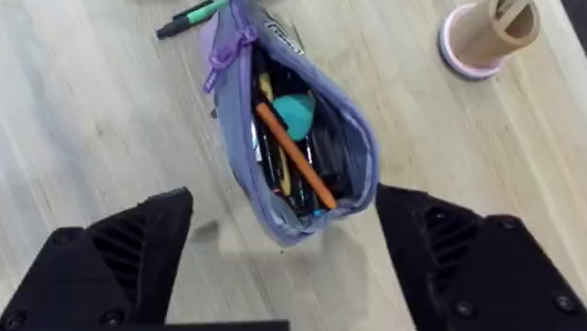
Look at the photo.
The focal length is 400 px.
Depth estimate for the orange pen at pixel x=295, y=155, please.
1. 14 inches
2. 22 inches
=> 1. 14 inches
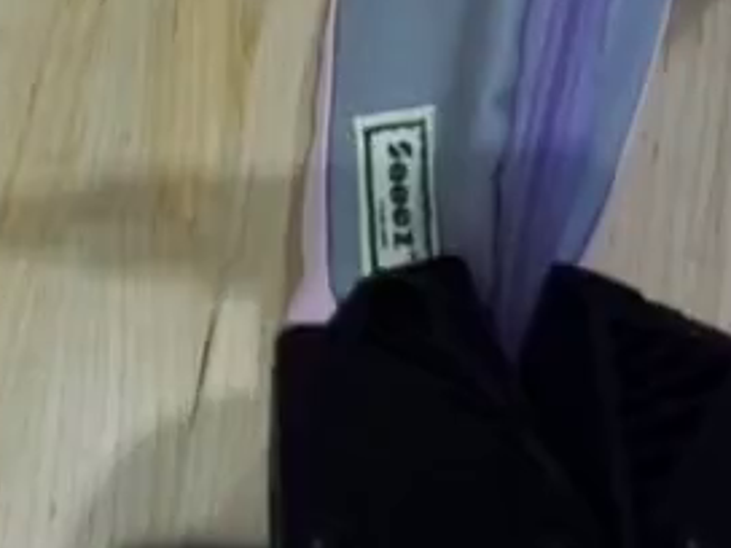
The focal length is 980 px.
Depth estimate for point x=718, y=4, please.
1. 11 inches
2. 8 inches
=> 1. 11 inches
